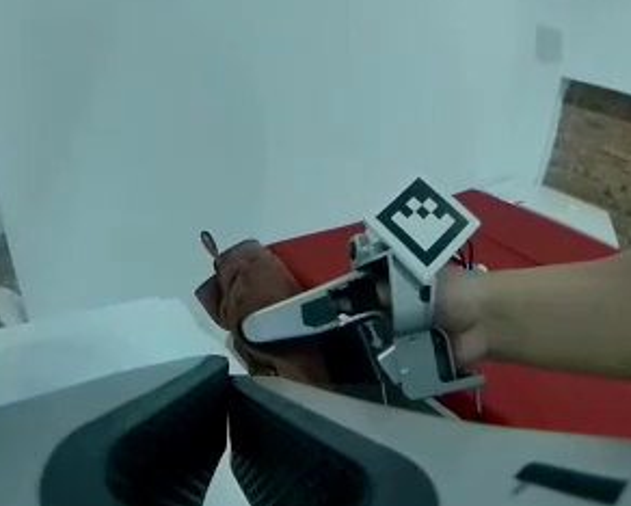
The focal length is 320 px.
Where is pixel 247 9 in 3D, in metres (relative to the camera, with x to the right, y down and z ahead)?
(-0.078, -0.337, 0.375)

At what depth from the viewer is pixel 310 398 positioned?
9.2cm

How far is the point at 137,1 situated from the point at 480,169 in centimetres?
145.3

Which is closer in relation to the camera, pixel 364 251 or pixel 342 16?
pixel 364 251

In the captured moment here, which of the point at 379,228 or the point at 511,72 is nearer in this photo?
the point at 379,228

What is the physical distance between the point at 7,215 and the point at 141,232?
0.181 metres

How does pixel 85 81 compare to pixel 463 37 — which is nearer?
pixel 85 81

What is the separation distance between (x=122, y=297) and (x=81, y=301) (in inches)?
2.49

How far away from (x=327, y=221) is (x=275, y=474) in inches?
25.65

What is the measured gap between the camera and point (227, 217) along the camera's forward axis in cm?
51.5

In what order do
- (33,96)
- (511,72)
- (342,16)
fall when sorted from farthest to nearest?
(511,72) → (342,16) → (33,96)

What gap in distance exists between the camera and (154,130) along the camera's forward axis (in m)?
0.359

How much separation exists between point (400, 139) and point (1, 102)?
811 millimetres

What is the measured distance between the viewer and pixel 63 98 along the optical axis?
10.26 inches

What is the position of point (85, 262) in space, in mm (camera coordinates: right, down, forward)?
(-304, 19, 365)

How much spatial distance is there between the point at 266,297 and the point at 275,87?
354mm

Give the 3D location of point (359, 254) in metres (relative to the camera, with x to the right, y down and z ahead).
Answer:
(0.034, 0.001, 0.260)

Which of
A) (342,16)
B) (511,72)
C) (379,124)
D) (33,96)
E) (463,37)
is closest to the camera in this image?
(33,96)

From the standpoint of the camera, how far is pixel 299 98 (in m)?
0.515

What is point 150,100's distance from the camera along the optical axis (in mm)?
338

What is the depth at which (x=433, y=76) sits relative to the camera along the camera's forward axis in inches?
31.83

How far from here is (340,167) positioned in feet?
2.213

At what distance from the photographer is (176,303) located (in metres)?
0.298
